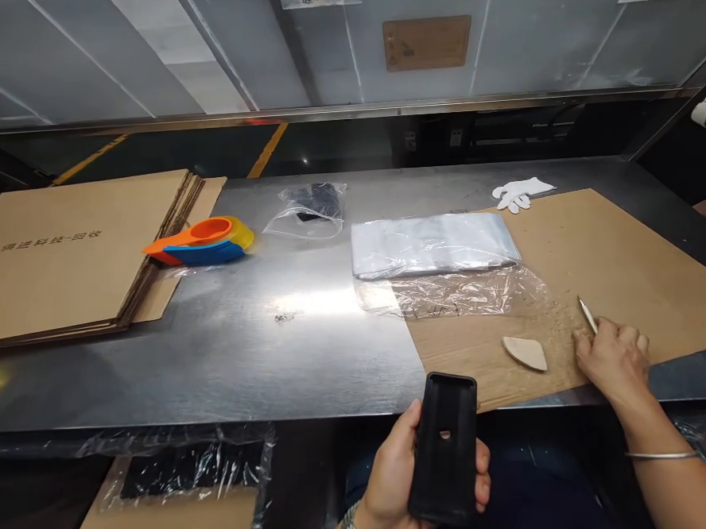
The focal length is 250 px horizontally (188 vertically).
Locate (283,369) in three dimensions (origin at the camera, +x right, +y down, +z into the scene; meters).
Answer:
(-0.100, 0.207, 0.404)

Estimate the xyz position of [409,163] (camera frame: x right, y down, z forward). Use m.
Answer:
(0.201, -0.481, 0.877)

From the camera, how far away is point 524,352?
32.2 centimetres

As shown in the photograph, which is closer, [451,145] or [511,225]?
[511,225]

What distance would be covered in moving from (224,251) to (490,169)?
0.667 m

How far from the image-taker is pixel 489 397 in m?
0.316

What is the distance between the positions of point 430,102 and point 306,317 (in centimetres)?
60.0

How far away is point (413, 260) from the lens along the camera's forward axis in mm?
437

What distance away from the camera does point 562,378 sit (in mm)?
303

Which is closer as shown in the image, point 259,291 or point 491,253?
point 491,253

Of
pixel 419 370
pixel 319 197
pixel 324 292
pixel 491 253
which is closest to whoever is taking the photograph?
pixel 419 370

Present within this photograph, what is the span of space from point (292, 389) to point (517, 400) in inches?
12.30

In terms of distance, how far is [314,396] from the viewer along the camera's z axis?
1.217ft

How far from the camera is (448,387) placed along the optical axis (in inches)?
9.44

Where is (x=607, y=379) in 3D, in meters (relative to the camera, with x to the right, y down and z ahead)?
(0.295, 0.179, 0.246)

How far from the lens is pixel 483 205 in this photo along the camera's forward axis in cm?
52.4

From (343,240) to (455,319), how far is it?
30.2cm

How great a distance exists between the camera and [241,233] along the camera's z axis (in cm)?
58.3

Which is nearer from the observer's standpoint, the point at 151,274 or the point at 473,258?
the point at 473,258

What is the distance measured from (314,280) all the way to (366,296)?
11.3cm

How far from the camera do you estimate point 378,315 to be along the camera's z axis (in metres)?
0.420

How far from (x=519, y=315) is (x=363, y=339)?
256 mm

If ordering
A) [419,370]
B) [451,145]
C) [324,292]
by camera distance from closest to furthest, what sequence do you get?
1. [419,370]
2. [324,292]
3. [451,145]
